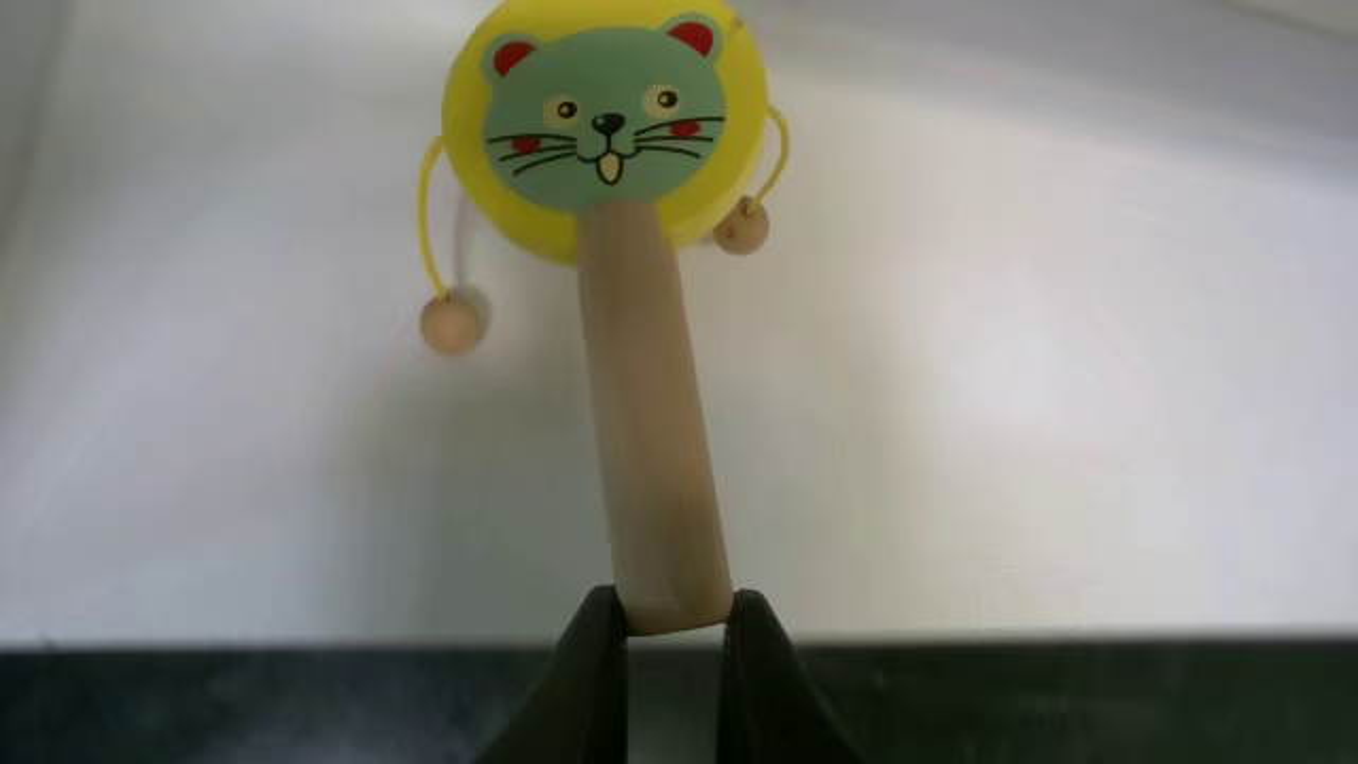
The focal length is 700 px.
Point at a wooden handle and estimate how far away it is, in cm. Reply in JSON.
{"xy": [671, 571], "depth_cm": 9.2}
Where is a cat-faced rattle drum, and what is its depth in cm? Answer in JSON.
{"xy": [601, 141], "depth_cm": 11.2}
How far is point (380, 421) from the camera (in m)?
0.144
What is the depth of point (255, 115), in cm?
14.9
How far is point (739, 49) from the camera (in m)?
0.118
